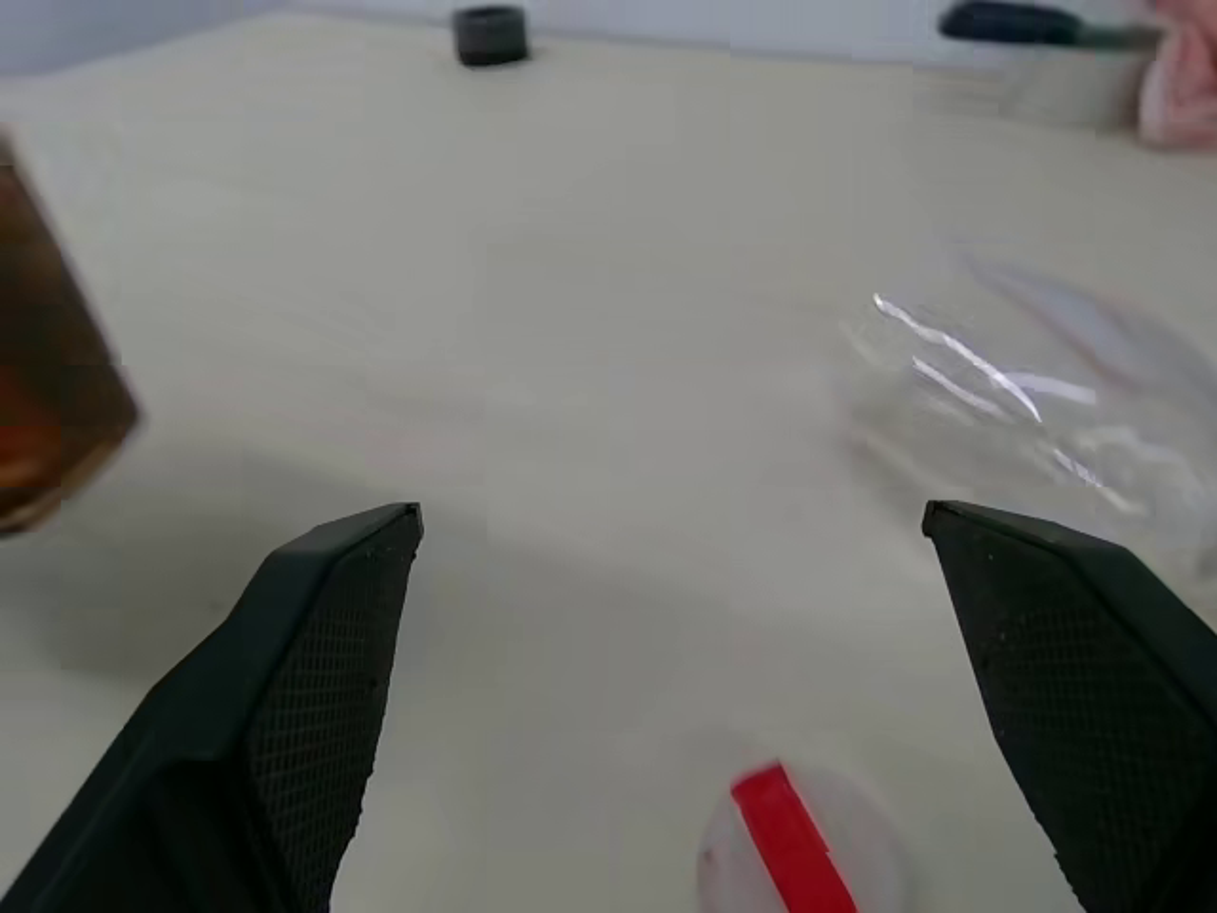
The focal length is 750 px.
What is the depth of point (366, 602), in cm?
8.0
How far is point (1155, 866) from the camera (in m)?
0.062
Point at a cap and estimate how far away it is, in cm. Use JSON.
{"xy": [801, 845], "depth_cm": 12.5}
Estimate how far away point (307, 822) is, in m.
0.065
